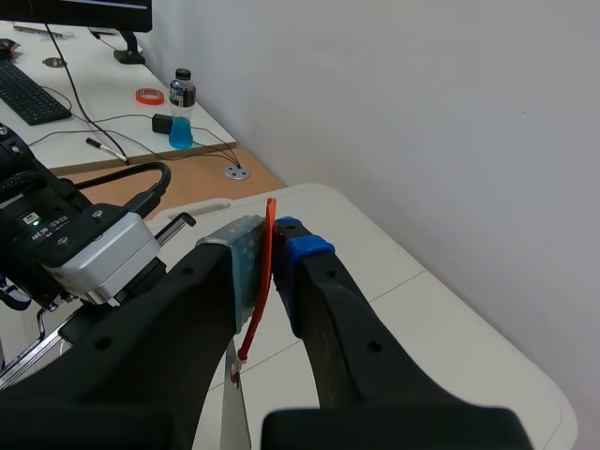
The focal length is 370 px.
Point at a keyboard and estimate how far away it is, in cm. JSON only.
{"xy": [36, 107], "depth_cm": 102.3}
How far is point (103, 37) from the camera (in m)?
1.533
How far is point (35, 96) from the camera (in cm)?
106.5
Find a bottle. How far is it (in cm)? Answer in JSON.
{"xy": [182, 93], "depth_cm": 96.8}
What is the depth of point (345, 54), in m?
0.769
